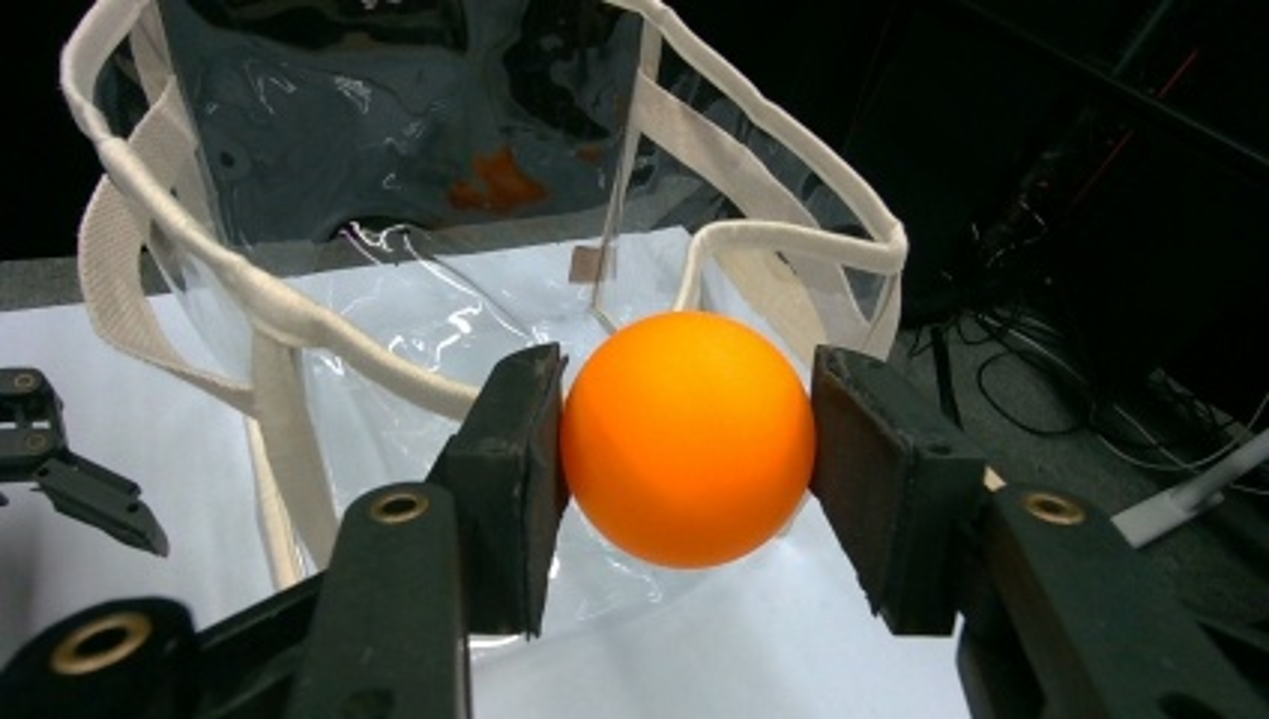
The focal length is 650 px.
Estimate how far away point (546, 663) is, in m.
0.290
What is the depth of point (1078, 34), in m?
1.197
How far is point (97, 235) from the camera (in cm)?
19.0
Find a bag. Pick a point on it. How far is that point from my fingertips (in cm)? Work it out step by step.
Where the fingertips would meet: pixel (685, 396), depth ~ 11.2 cm
Bag: pixel (426, 187), depth ~ 37.9 cm
Ahead = object depth - fingertip depth = 37.9 - 11.2 = 26.7 cm
Right of the fingertips ~ -13.0 cm
Down from the fingertips ~ -10.6 cm
Total distance = sqrt(ahead**2 + right**2 + down**2) = sqrt(26.7**2 + (-13.0)**2 + (-10.6)**2) = 31.5 cm
